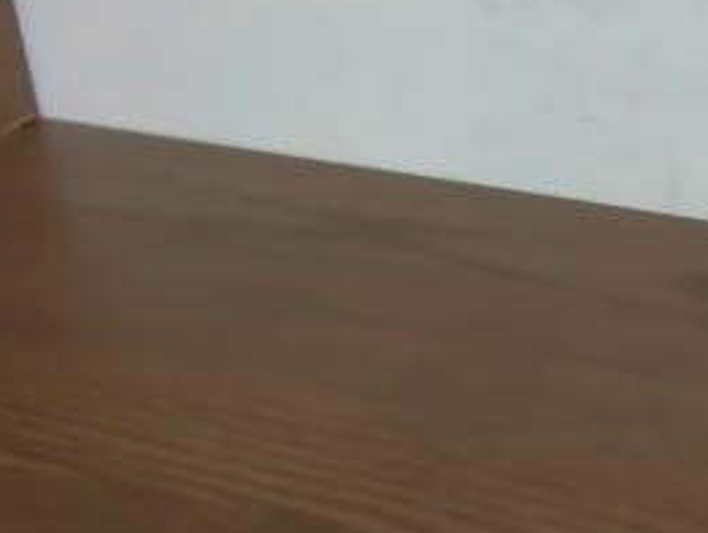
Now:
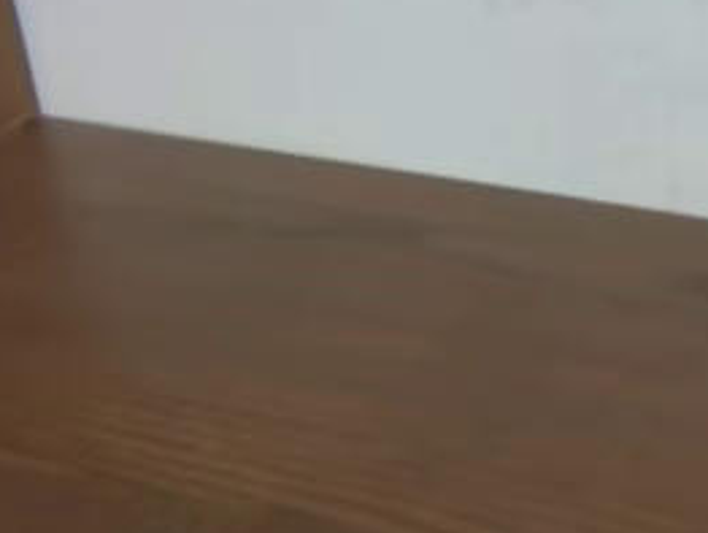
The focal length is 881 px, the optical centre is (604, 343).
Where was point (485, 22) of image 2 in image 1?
[483, 25]
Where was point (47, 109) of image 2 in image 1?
[45, 111]
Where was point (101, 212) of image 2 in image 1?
[99, 214]
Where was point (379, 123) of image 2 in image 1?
[378, 125]
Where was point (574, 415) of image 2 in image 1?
[572, 416]
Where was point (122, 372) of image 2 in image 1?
[120, 373]
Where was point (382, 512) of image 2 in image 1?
[380, 513]
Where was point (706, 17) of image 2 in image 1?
[705, 20]
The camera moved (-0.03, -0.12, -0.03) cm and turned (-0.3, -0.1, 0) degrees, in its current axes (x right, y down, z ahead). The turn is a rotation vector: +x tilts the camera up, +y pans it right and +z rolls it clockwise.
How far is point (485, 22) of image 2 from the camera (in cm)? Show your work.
Same point in image 1: (483, 25)
Lens distortion: small
Without the rotation = (483, 25) rotated by (0.3, 0.1, 0) degrees = (484, 20)
Parallax in y = 20 - 22 = -2 px, too small to triangulate
Depth ≈ 57.2 cm
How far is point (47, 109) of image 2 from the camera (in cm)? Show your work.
Same point in image 1: (45, 111)
Lens distortion: too large to triangulate
Depth ≈ 66.9 cm
